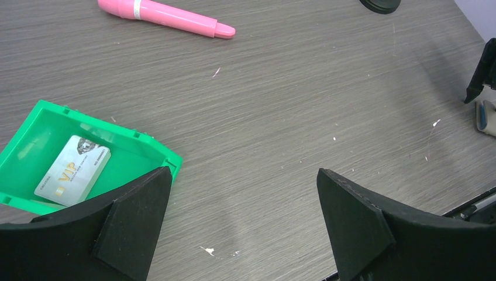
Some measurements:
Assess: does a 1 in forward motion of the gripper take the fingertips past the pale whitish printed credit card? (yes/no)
no
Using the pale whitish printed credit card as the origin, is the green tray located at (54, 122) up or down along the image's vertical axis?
up
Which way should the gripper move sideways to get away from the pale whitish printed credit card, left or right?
right
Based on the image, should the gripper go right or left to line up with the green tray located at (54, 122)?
left
